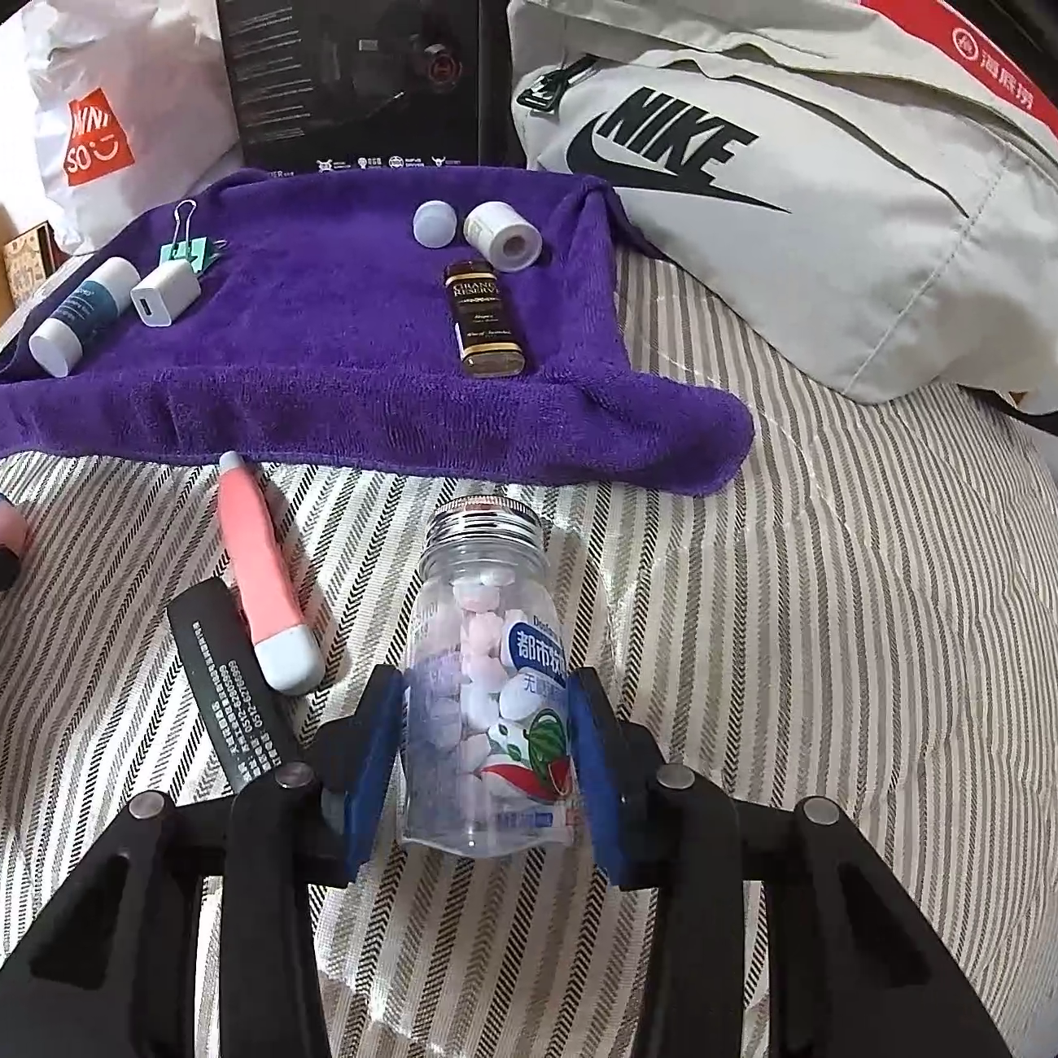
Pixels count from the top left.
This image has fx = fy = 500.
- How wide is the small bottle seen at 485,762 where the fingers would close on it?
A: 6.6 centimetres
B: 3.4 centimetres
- B
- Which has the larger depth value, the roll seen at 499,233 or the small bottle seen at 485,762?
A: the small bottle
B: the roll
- B
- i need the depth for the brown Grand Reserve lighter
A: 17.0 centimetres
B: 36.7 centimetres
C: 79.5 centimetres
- A
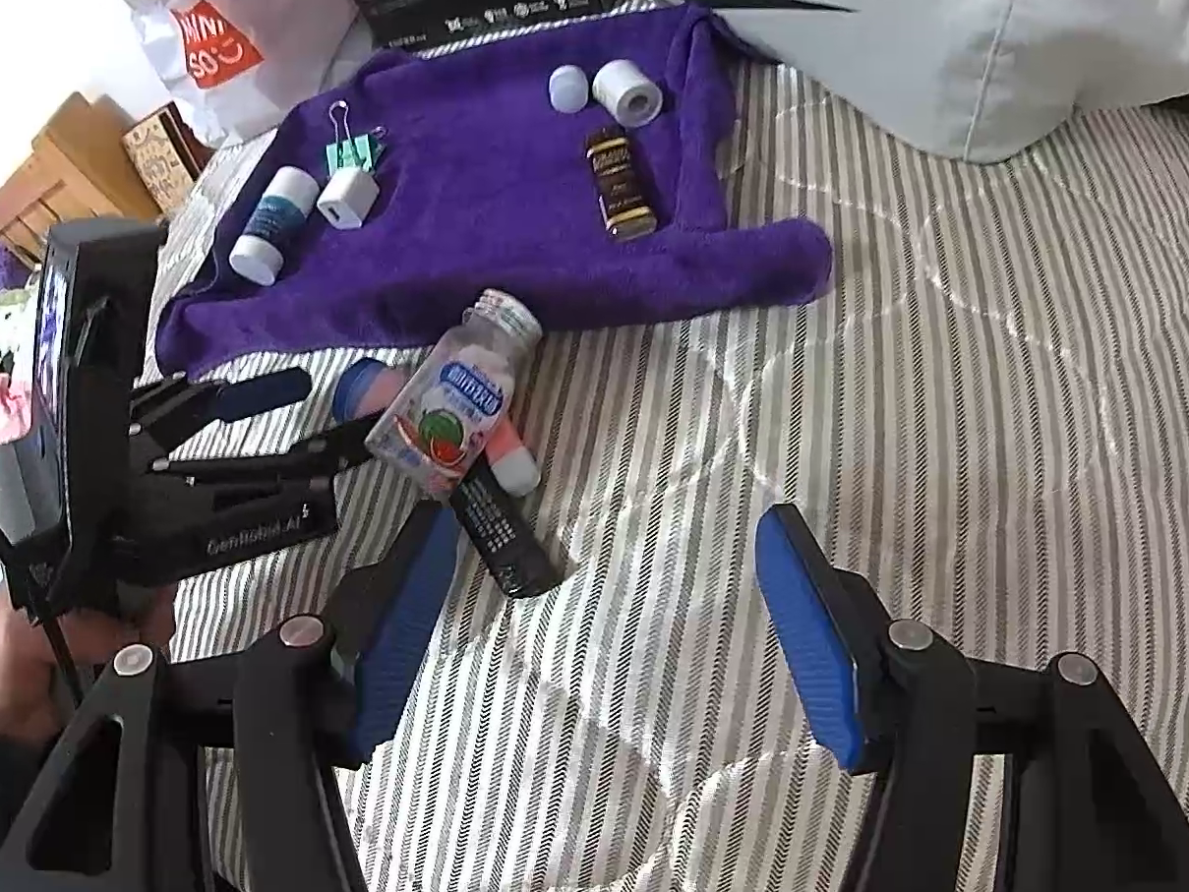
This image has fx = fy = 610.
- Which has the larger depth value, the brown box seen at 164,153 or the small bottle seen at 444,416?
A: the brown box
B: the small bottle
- A
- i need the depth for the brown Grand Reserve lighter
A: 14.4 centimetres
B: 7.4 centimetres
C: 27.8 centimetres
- C
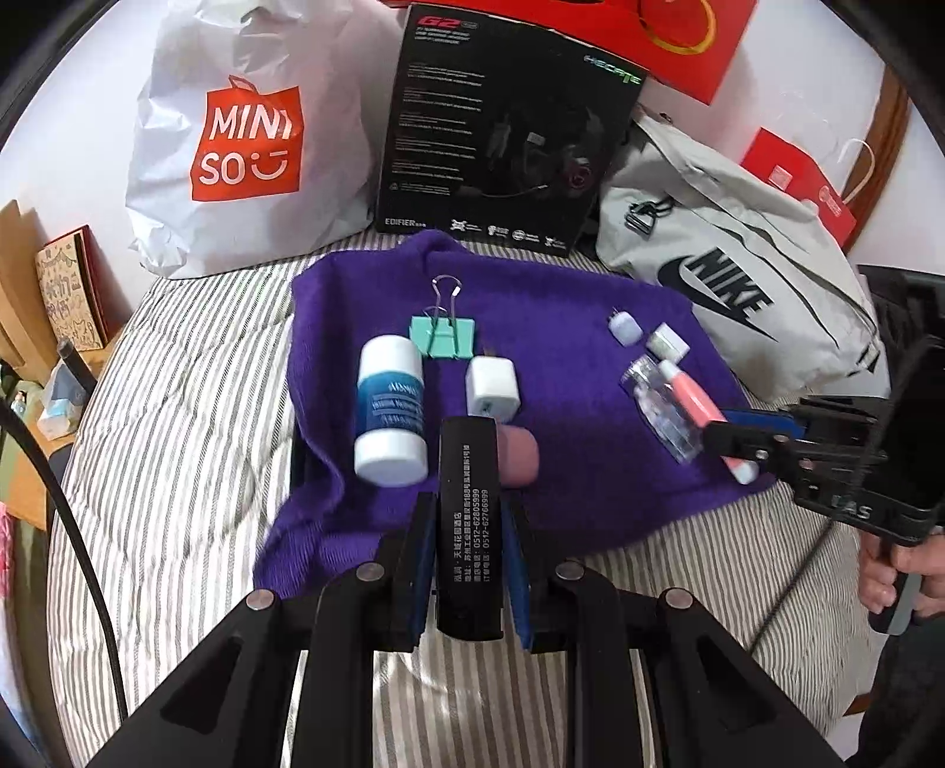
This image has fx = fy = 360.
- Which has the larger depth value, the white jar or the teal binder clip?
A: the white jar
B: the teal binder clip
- B
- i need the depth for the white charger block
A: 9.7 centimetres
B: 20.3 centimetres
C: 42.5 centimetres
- B
